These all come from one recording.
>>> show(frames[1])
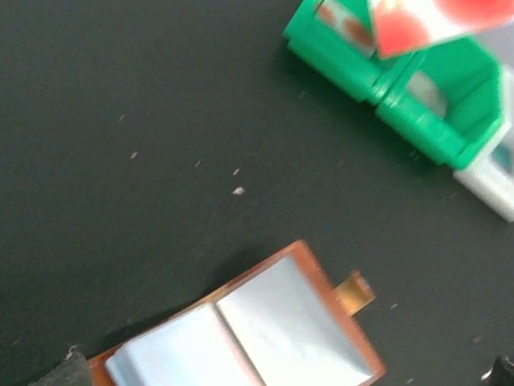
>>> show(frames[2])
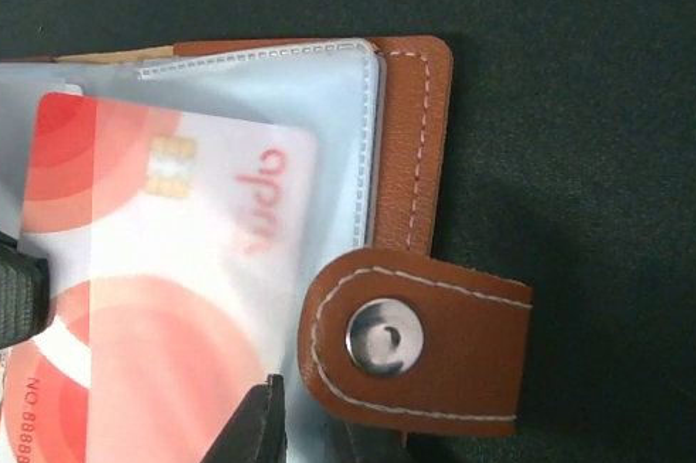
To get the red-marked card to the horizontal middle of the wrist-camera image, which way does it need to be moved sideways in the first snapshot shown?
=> Left.
